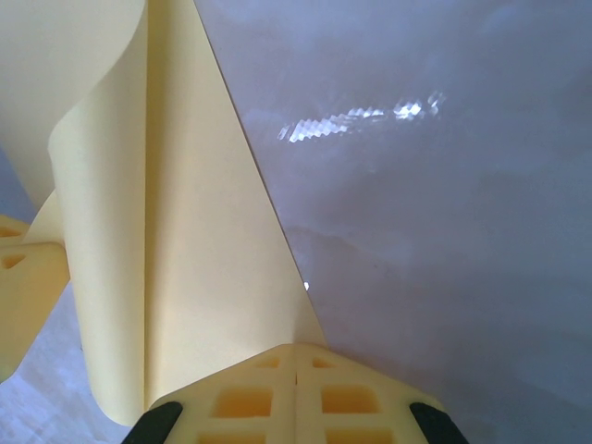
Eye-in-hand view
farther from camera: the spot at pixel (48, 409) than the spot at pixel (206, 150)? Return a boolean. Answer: True
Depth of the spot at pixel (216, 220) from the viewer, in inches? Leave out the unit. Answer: 3.5
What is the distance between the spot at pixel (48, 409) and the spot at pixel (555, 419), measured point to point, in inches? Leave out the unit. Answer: 9.5
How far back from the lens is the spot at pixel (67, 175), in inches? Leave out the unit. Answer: 3.3
